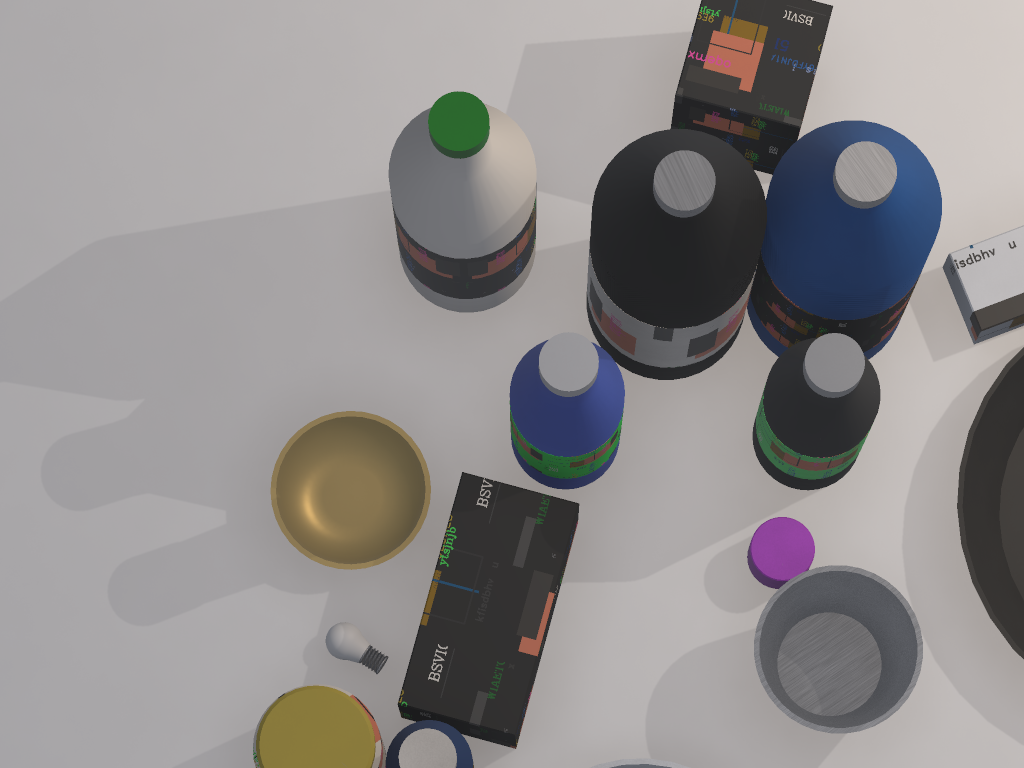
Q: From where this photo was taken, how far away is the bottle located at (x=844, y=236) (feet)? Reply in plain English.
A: 7.2 feet or so.
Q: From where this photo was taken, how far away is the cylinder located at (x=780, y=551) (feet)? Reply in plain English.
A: 7.9 feet or so.
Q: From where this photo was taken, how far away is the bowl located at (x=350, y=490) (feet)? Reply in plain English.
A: 8.1 feet or so.
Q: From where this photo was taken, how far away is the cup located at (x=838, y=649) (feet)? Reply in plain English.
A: 8.0 feet or so.
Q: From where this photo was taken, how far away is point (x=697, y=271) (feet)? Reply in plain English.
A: 7.3 feet or so.
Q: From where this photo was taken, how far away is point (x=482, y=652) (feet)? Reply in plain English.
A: 7.8 feet or so.
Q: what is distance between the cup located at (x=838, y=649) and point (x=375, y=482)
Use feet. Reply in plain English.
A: Roughly 0.9 feet.
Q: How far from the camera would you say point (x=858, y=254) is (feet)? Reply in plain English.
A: 7.3 feet.
